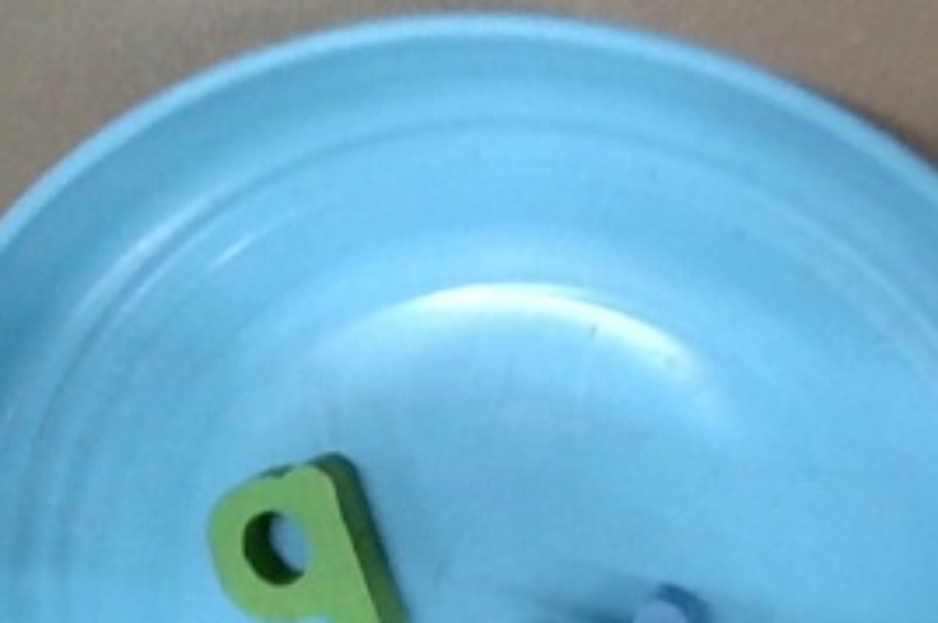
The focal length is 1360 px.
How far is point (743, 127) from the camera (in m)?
0.181
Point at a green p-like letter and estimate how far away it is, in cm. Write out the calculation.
Position in the image: (306, 551)
Opposite edges: (229, 597), (380, 542)
Span in pixels = √((380 - 229)² + (597 - 542)²) = 161 px
Real span ≈ 2.5 cm
Depth = focal length · real span / span in pixels = 1360 · 2.5 / 161 = 21.1 cm
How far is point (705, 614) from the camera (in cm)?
20.9
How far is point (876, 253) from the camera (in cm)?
18.6
